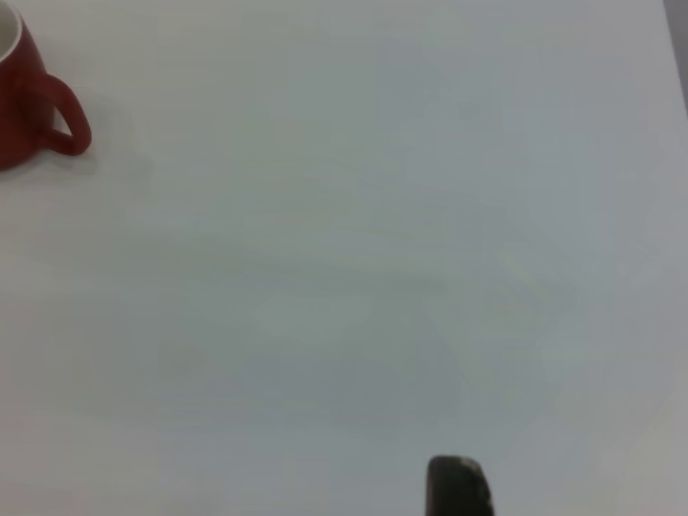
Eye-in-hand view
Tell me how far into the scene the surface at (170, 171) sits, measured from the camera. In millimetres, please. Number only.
556
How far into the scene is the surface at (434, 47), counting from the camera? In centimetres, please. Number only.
64.2
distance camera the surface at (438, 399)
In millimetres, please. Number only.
487
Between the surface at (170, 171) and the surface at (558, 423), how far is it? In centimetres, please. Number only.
29.8
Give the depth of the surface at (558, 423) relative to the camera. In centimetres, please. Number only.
48.6
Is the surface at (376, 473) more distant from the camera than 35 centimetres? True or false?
True.
